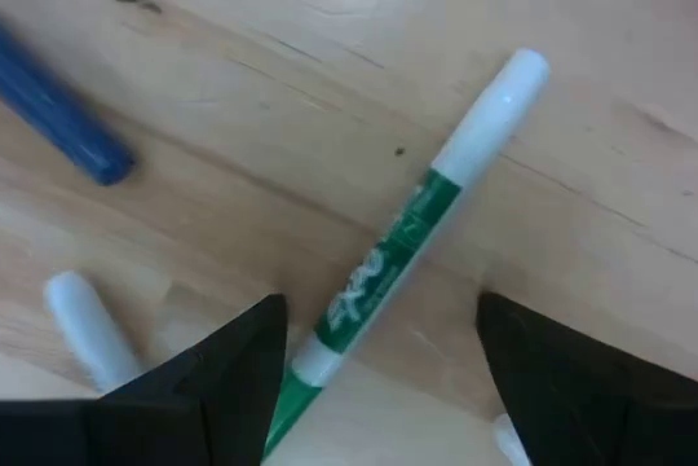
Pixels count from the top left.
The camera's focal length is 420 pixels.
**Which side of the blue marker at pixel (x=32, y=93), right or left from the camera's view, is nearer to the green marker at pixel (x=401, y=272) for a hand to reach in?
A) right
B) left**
A

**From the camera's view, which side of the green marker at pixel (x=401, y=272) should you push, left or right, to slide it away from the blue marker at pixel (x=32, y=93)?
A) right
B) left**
B

